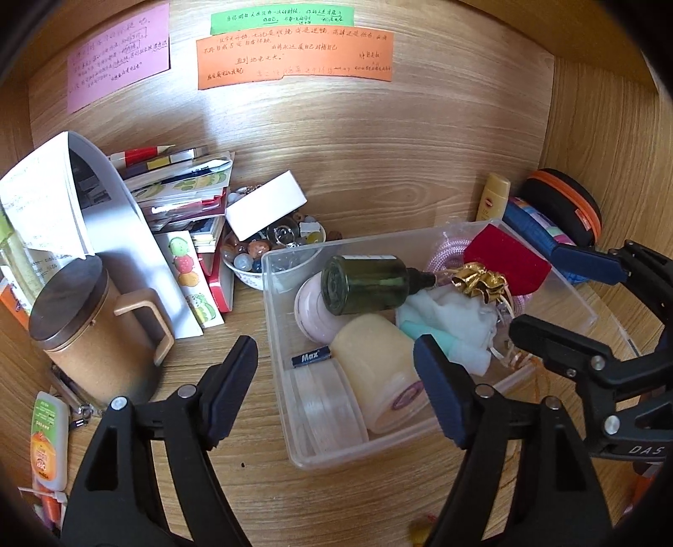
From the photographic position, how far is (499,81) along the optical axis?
237mm

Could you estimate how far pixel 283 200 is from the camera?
0.217m

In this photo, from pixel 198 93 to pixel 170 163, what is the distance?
0.084 meters

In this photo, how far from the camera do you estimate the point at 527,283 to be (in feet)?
0.556

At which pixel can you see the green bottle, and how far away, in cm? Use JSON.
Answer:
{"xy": [365, 285], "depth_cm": 16.8}

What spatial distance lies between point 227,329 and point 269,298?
0.332 ft

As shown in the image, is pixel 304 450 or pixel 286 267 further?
pixel 286 267

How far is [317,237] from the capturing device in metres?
0.250

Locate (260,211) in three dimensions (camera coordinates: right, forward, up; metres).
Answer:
(-0.068, 0.217, 0.054)

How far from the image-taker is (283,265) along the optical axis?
21.6cm

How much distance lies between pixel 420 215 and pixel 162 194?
1.052ft

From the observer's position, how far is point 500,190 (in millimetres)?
302

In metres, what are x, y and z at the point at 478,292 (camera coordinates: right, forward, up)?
(0.108, 0.177, -0.015)

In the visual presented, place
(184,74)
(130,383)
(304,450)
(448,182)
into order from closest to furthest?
(304,450) < (130,383) < (184,74) < (448,182)

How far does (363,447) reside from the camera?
9.5cm

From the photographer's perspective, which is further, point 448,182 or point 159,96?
point 448,182

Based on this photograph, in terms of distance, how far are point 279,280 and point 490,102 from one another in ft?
1.202

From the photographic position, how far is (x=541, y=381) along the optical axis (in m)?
0.177
